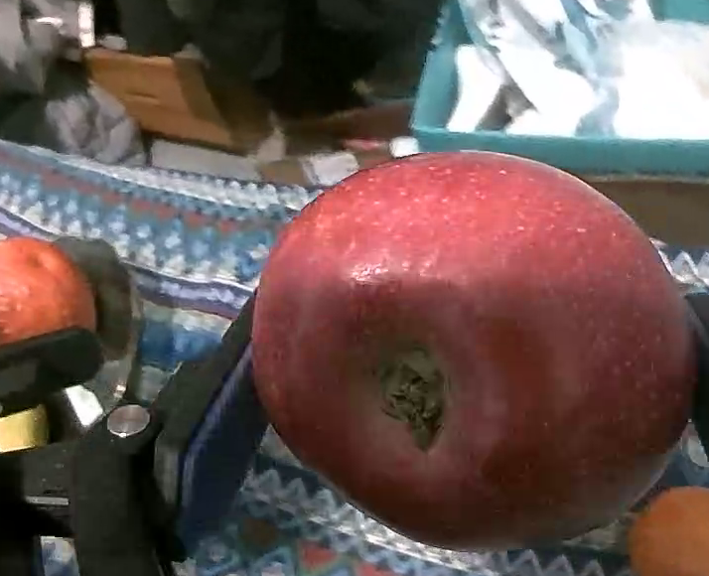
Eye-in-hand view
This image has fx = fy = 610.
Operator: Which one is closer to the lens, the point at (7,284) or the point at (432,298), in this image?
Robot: the point at (432,298)
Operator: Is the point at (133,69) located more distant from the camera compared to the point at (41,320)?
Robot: yes
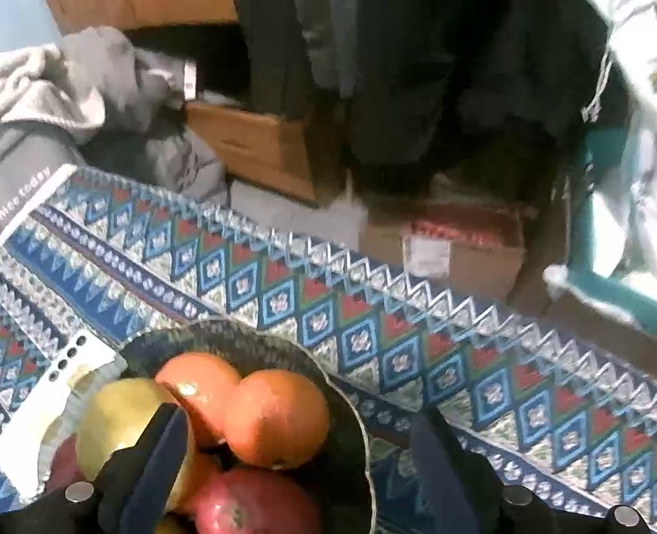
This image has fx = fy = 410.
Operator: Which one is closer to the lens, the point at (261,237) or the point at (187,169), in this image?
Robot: the point at (261,237)
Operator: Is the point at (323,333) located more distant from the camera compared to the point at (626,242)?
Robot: no
